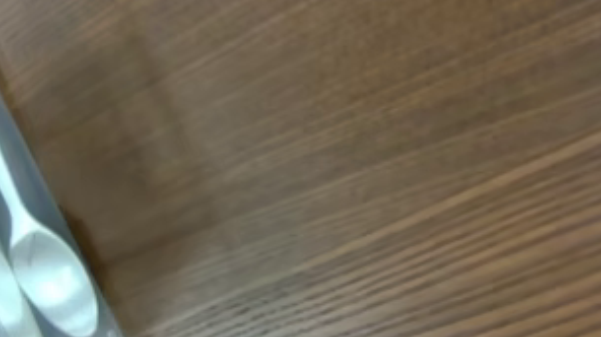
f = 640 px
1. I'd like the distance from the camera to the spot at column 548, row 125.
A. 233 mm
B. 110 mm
A.
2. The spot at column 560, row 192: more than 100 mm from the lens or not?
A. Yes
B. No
A.
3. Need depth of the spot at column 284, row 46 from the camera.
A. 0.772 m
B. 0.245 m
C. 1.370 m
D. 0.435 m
B.
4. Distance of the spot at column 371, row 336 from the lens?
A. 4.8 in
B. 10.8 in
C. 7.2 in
B.
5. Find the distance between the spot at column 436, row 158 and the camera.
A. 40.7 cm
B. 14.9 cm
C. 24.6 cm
C.
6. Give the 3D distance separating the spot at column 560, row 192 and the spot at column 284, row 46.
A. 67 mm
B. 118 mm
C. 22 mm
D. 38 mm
B.
